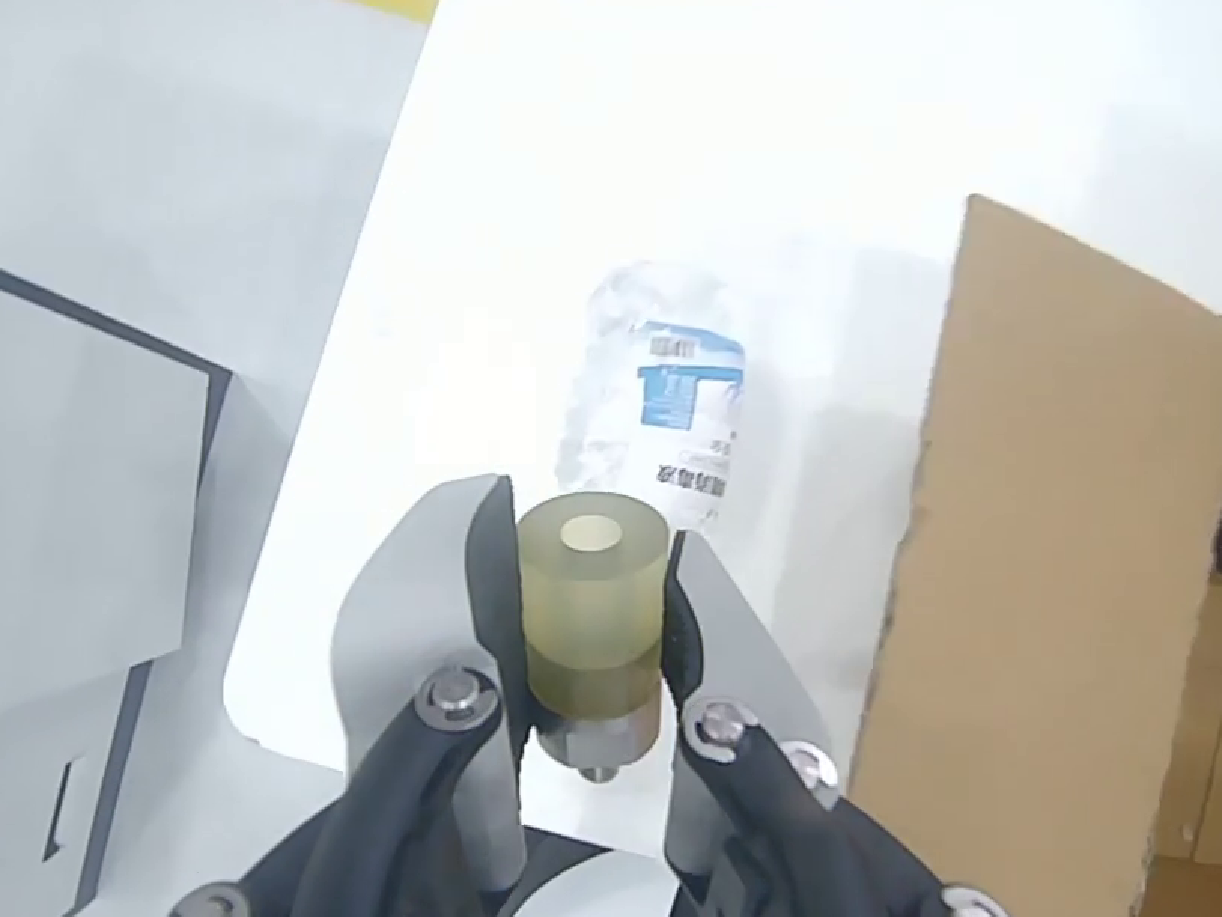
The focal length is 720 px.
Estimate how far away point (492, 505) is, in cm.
12.0
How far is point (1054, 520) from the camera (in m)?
0.20
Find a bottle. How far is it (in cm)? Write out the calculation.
Position in the image: (659, 386)
Edges: (577, 378), (739, 409)
Span in the image = sqrt((739 - 577)^2 + (409 - 378)^2) = 165 px
Actual span ≈ 7.7 cm
Depth = focal length * actual span / span in the image = 720 * 7.7 / 165 = 33.6 cm
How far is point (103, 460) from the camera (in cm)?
69.9
